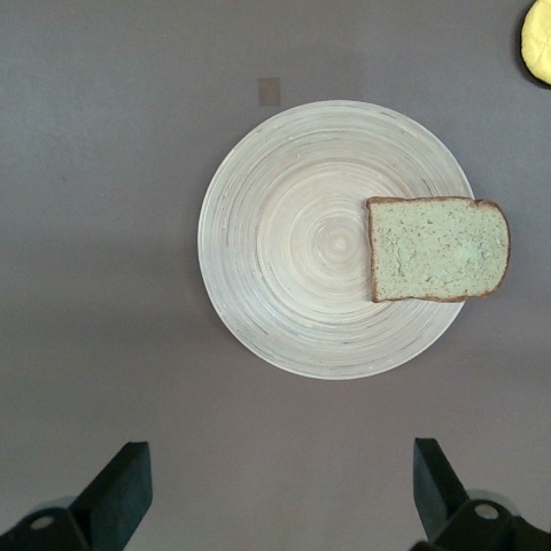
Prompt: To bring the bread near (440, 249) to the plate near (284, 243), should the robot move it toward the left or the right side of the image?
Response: Left.

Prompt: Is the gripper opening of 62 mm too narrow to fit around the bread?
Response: Yes.

